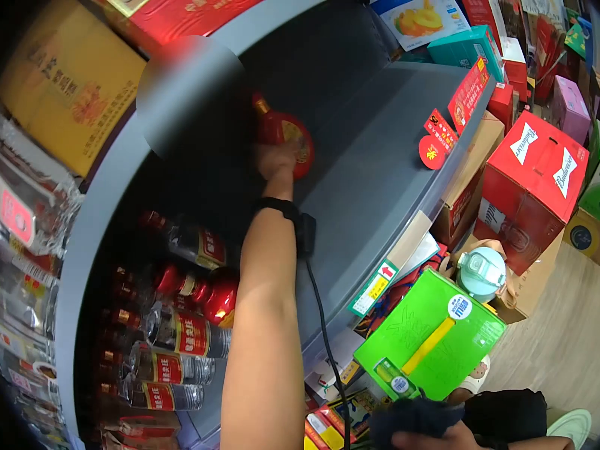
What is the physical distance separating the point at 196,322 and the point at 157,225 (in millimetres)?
179

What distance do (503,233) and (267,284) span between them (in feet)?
1.52

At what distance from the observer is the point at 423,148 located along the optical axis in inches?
13.51

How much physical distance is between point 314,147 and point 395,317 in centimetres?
40.4

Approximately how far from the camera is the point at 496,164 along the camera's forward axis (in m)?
0.26

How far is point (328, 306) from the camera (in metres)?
0.35

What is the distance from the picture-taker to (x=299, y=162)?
49.3 centimetres

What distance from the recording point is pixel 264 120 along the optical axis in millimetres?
409

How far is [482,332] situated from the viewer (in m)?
0.23

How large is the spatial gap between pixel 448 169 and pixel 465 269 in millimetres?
183

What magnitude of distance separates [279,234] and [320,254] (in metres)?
0.13

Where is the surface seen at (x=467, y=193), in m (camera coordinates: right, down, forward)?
(0.369, -0.073, 0.413)

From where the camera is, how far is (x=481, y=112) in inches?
13.96

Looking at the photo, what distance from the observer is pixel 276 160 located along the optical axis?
1.249 feet

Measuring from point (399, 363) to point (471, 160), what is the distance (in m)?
0.44

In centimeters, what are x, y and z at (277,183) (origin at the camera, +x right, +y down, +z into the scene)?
(-3.5, -6.3, 35.3)

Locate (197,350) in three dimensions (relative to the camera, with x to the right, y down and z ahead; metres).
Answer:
(-0.187, 0.220, 0.341)

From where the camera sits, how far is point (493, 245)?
310 mm
